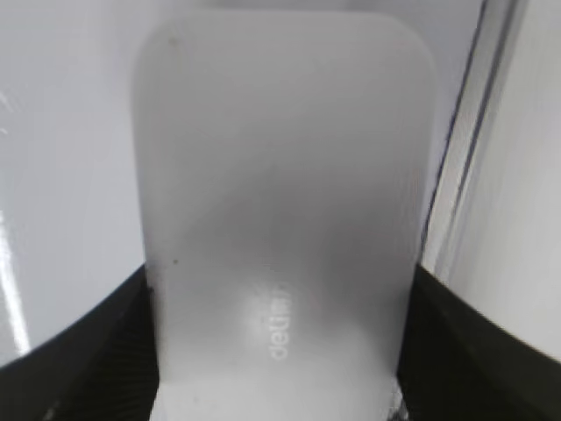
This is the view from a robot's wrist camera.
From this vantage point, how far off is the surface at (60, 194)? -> 22.2cm
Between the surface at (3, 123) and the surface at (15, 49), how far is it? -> 3.6cm
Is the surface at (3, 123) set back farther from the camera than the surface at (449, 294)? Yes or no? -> yes
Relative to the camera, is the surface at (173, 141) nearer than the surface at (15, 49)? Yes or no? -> yes
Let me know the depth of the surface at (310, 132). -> 9.2cm
